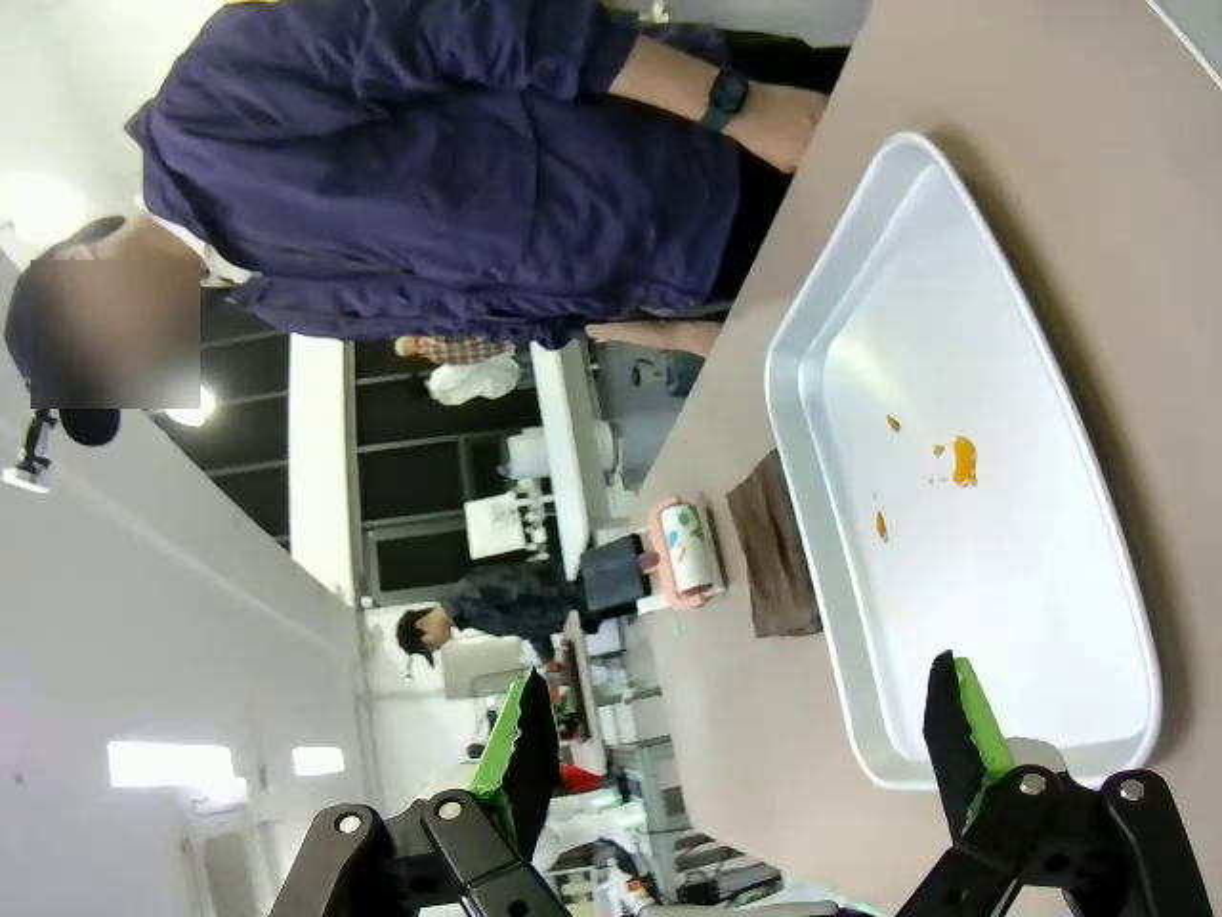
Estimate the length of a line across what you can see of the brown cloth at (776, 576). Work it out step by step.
Physical size: about 16.1 cm
Edges: (752, 472), (790, 635)
Size in pixels = sqrt((790 - 752)^2 + (635 - 472)^2) = 167 px
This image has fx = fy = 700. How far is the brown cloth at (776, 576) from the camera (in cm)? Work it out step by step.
Depth = focal length * physical size / size in pixels = 700 * 16.1 / 167 = 67.5 cm
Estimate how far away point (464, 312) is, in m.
0.748
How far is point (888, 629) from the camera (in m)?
0.466
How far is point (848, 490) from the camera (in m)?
0.502
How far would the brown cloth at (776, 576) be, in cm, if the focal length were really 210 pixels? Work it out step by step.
Depth = focal length * physical size / size in pixels = 210 * 16.1 / 167 = 20.2 cm
